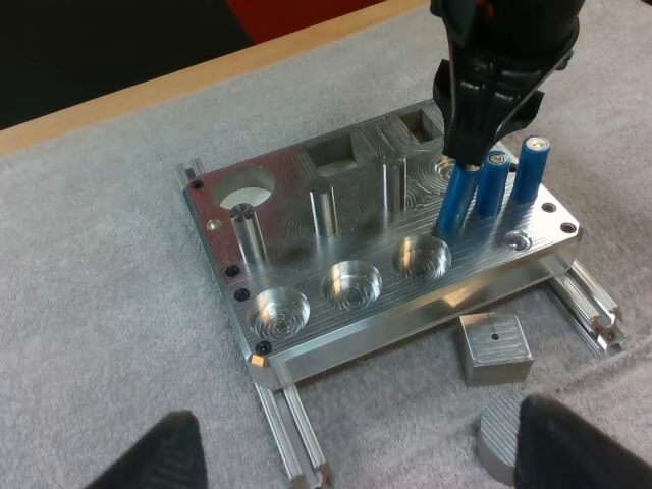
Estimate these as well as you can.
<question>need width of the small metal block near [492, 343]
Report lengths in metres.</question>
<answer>0.044 metres.</answer>
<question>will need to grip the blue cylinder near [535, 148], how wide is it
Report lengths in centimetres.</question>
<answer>1.8 centimetres.</answer>
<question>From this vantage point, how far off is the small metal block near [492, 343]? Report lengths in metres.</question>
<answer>0.408 metres.</answer>
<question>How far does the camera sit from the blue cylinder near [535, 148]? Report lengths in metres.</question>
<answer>0.414 metres.</answer>
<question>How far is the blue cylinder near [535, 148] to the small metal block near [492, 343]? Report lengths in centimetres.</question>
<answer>13.3 centimetres.</answer>
